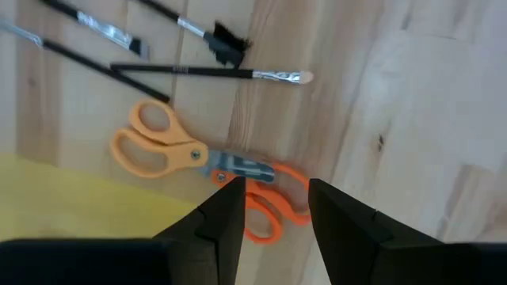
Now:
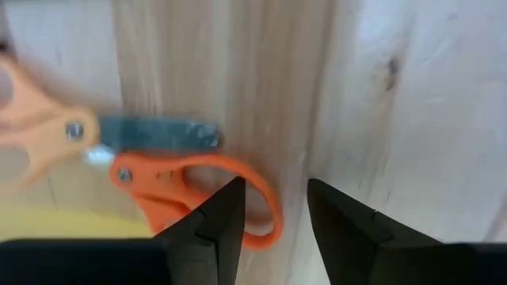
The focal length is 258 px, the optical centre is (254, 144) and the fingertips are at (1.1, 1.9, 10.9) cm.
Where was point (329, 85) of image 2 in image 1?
[346, 144]
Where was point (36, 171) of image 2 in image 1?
[170, 172]
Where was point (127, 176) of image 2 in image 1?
[222, 177]
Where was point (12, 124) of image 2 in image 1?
[165, 143]
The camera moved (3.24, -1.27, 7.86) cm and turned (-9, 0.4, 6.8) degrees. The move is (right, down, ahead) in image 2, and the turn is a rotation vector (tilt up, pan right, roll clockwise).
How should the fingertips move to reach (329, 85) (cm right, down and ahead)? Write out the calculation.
Same point in image 1: (346, 144)
Lens distortion: small, but there's too little parallax to triangulate reliably
Estimated depth ≈ 9.5 cm
Right of the camera = (x - centre x) × depth / focal length = (329 - 254) × 9.5 / 258 = 2.8 cm
Down from the camera = (y - centre y) × depth / focal length = (85 - 144) × 9.5 / 258 = -2.2 cm
From the fingertips = (right, down, depth) - fingertips = (2.8, -2.2, 9.5) - (1.1, 1.9, 10.9) = (1.7, -4.1, -1.4) cm
Between the fingers? no
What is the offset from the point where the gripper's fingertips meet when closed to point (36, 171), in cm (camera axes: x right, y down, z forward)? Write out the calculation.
Same point in image 1: (170, 172)
Lens distortion: small
Corrected for the turn = (170, 172) rotated by (9, -0.4, -6.8) degrees = (170, 141)
Shift in x = 170 - 36 = 134 px
Pixels from centre = 170 - 254 = -84 px
Depth = (focal length × move right - pixels from centre × move ahead) / shift = (258 × 3.24 - (-84) × 7.86) / 134 = (835.92 - (-660.24)) / 134 = 1496.16 / 134 = 11.2 cm
Right of the camera = (x - centre x) × depth / focal length = (36 - 254) × 11.2 / 258 = -9.5 cm
Down from the camera = (y - centre y) × depth / focal length = (171 - 144) × 11.2 / 258 = 1.2 cm
From the fingertips = (right, down, depth) - fingertips = (-9.5, 1.2, 11.2) - (1.1, 1.9, 10.9) = (-10.6, -0.7, 0.3) cm
Between the fingers? no
